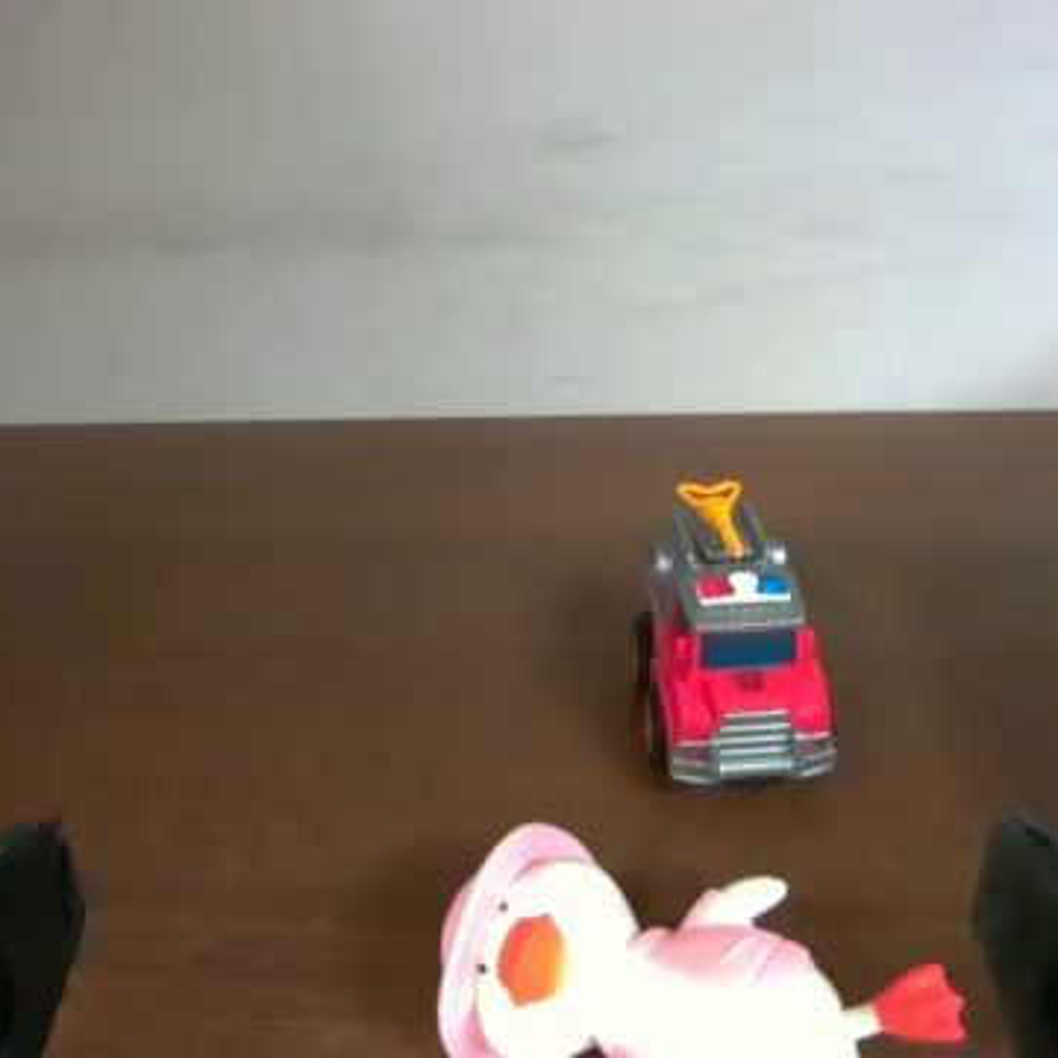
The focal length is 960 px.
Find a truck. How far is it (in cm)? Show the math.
Location: (730, 677)
Edge pixels: (717, 486), (741, 779)
Span in the image = √((741 - 717)² + (779 - 486)²) = 294 px
True span ≈ 11.0 cm
Depth = focal length · true span / span in the image = 960 · 11.0 / 294 = 35.9 cm
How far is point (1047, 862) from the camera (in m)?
0.084
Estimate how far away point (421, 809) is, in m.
0.336
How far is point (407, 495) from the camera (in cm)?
54.7
